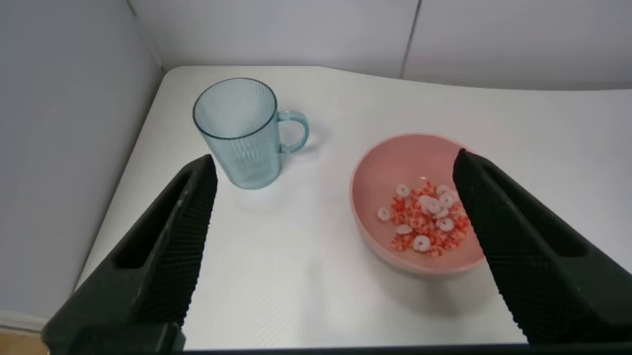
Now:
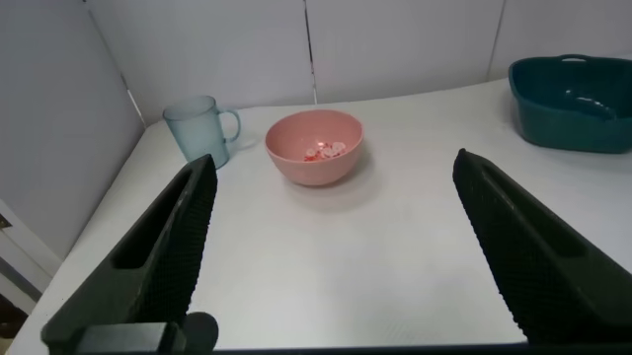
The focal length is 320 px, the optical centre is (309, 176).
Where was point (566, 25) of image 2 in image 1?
out of view
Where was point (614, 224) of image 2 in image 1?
out of view
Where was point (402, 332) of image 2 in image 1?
out of view
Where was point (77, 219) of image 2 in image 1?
[78, 251]
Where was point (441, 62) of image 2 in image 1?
[612, 46]
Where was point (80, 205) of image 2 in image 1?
[80, 229]
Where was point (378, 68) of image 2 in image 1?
[512, 42]
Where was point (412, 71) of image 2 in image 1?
[559, 53]
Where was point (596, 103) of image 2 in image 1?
out of view
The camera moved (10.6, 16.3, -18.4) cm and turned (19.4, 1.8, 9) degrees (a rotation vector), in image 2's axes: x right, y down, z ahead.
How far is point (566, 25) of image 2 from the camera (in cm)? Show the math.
Same point in image 1: out of view, so can't triangulate
Depth ≈ 66.6 cm
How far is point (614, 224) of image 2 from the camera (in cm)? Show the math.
Same point in image 1: out of view, so can't triangulate
Depth ≈ 37.1 cm
